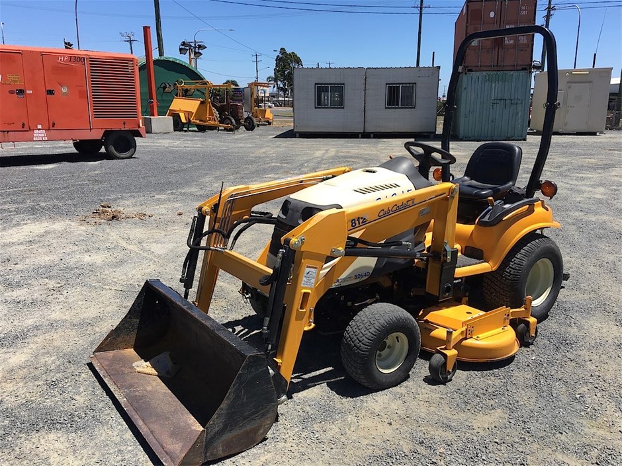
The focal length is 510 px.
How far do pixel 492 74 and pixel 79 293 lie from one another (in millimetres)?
21698

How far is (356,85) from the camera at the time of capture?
82.9 feet

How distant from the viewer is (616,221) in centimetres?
789

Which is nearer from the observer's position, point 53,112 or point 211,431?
point 211,431

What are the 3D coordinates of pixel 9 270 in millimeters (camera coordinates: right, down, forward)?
(-3280, 403, 5543)

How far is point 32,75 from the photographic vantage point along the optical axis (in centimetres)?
1323

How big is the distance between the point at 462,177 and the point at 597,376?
2.10m

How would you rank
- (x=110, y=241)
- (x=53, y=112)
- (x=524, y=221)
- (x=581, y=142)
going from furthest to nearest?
(x=581, y=142), (x=53, y=112), (x=110, y=241), (x=524, y=221)

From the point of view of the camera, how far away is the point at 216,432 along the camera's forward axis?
2545 millimetres

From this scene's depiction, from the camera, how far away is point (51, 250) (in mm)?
6273

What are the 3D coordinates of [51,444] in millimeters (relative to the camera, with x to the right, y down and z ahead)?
(-1425, 1162, 2795)

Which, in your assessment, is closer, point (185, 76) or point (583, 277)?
point (583, 277)

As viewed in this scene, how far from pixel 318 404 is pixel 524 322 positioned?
5.94 ft

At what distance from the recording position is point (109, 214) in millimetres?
7965

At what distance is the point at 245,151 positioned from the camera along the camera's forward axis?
17.8 meters

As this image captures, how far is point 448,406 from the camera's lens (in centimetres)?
316

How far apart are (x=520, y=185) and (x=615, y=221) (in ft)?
10.8

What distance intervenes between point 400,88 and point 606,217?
18583 mm

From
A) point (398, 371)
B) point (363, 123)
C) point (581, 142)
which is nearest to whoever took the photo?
point (398, 371)

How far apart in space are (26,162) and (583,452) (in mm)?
15026

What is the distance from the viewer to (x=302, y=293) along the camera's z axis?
2912mm

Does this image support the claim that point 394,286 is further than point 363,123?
No

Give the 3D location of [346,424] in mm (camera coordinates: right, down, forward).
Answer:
(207, 1120, 2973)
